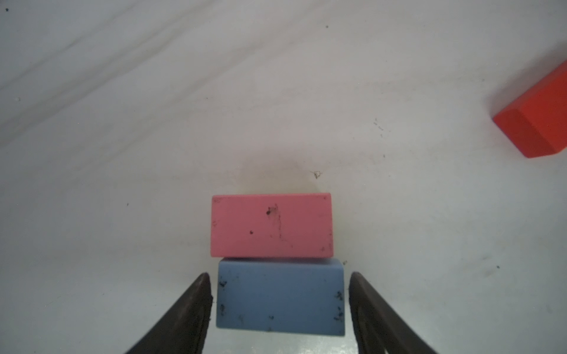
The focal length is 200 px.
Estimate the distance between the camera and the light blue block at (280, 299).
It's 95 mm away.
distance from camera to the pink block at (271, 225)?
Approximately 99 mm.
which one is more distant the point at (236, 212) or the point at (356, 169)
The point at (356, 169) is the more distant one.
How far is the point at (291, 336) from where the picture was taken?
Depth: 119 mm.
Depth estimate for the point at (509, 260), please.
Approximately 112 mm.
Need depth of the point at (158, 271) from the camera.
The camera is 130 mm from the point at (158, 271).
